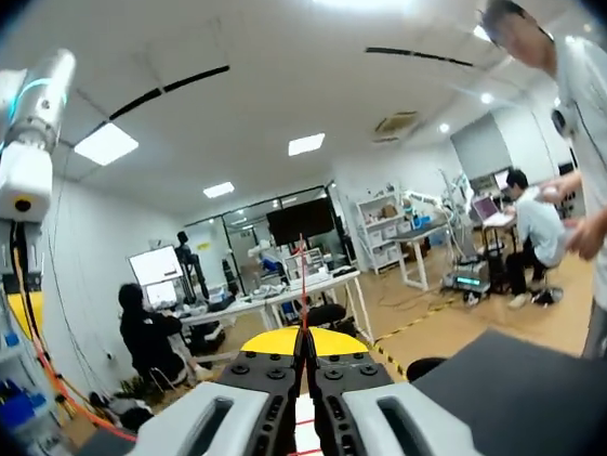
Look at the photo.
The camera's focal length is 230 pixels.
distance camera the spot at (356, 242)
5002 millimeters

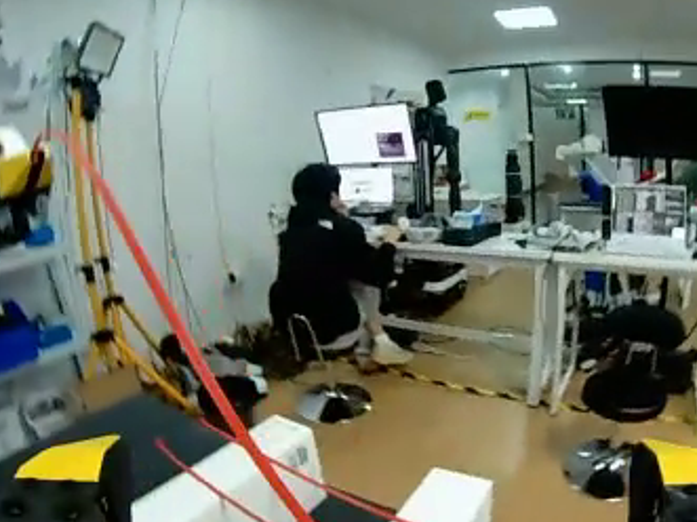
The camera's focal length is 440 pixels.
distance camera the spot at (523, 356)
2384 millimeters

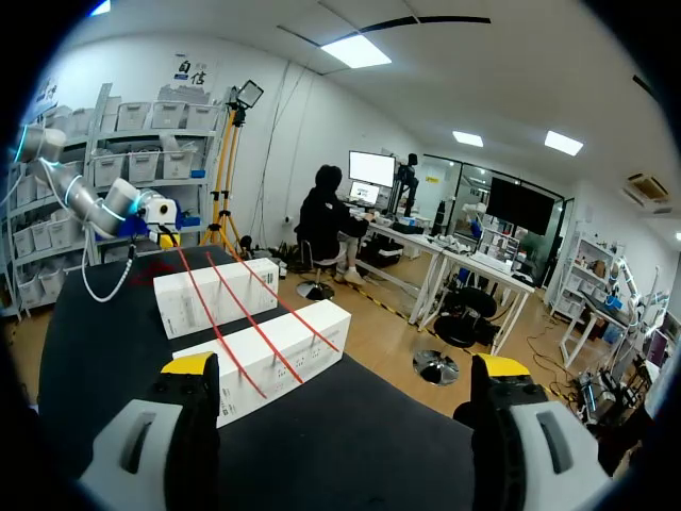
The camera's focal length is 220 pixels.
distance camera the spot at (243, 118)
1595 millimeters

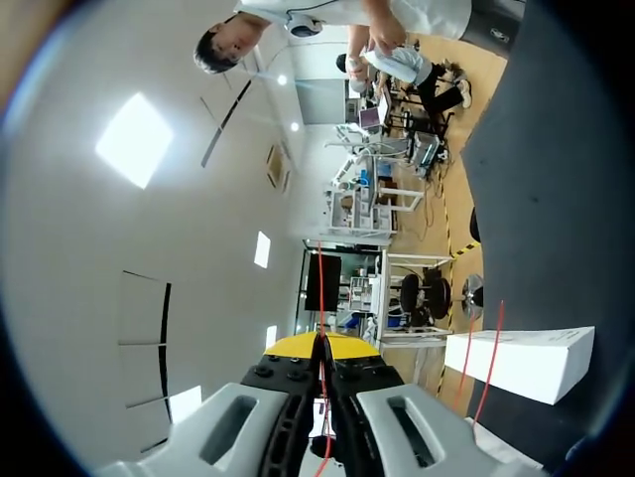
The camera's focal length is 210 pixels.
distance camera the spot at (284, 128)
4034 millimeters

